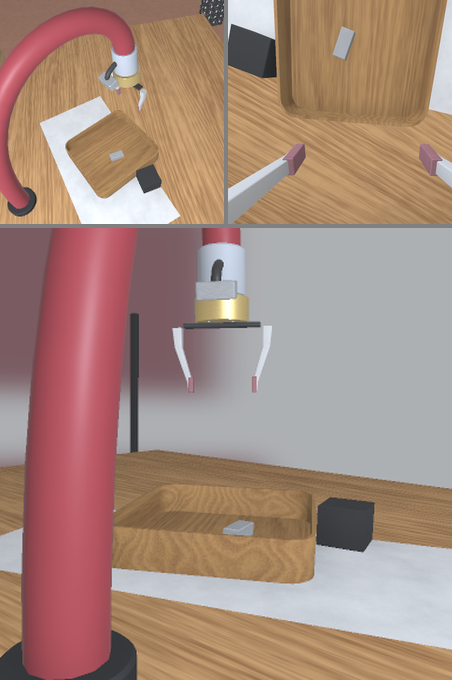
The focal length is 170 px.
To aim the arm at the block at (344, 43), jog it 3 cm to the left and 10 cm up.
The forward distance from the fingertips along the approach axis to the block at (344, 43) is 17 cm.
